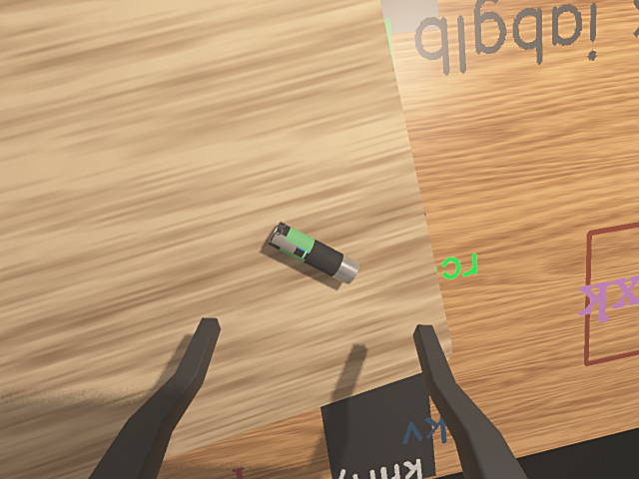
the battery at (314, 252) distance from lens ... 14.9 cm
the surface at (210, 121) vs the surface at (613, 60) closest ... the surface at (210, 121)
the surface at (210, 121) to the battery at (314, 252) dist ... 8.7 cm
range to the surface at (198, 191) ... 15.1 cm
true distance the surface at (31, 152) to the surface at (501, 50) ... 25.4 cm
Euclidean distance the surface at (362, 267) to the surface at (292, 223) ... 5.0 cm
